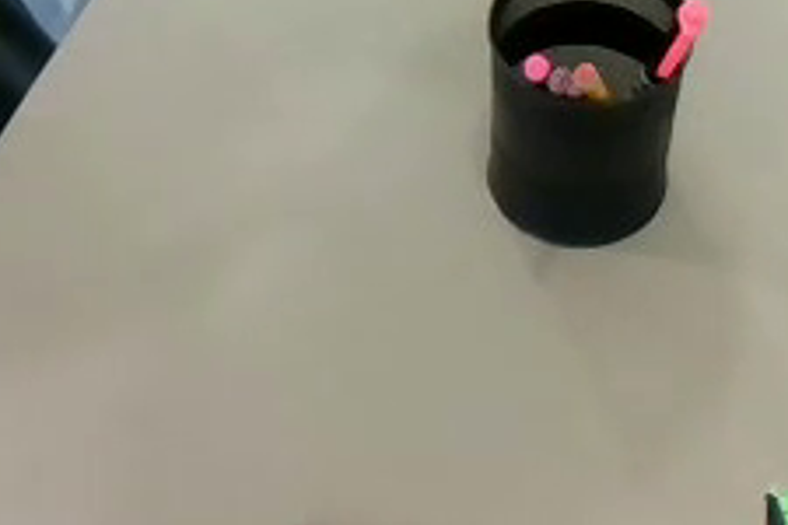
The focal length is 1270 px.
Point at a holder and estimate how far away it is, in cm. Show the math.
Pixel: (583, 113)
Opposite edges: (492, 78), (672, 120)
Size in pixels = sqrt((672 - 492)**2 + (120 - 78)**2) = 185 px
Real size ~ 7.4 cm
Distance from the camera = focal length * real size / size in pixels = 1270 * 7.4 / 185 = 50.8 cm
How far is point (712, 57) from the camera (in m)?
0.616
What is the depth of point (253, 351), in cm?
53.7
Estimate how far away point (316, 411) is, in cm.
51.7
